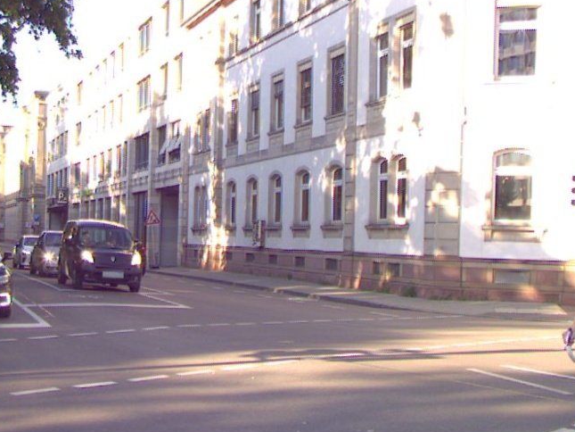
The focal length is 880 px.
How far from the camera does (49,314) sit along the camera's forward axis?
1476 centimetres

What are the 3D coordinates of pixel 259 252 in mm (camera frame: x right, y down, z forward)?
(-1193, 1427, 36440)

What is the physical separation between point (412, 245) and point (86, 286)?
30.5 feet

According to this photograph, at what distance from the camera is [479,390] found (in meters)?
8.98

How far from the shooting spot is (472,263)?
24.2 meters

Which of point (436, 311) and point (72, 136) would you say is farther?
point (72, 136)

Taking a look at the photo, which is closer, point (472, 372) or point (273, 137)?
point (472, 372)

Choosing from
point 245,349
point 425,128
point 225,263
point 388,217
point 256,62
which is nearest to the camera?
point 245,349

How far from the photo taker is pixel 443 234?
24.2 metres

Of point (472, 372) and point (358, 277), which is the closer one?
point (472, 372)

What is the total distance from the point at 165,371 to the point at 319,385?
5.47ft

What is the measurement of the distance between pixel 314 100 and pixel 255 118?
249 inches

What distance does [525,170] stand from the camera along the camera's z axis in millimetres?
24156

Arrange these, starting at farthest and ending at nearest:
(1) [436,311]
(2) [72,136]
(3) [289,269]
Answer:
1. (2) [72,136]
2. (3) [289,269]
3. (1) [436,311]

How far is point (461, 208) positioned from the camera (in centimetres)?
2414

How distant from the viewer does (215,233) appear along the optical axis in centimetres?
4099

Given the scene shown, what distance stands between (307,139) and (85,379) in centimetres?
2457

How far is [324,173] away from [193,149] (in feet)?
48.5

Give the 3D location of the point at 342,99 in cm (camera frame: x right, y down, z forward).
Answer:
(175, -374, 3050)

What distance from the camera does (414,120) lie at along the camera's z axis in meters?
25.6

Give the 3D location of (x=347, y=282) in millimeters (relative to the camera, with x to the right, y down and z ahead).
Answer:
(1820, 2050, 28760)

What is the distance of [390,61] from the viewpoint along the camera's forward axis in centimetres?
2682

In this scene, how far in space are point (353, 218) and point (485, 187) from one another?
17.9 feet
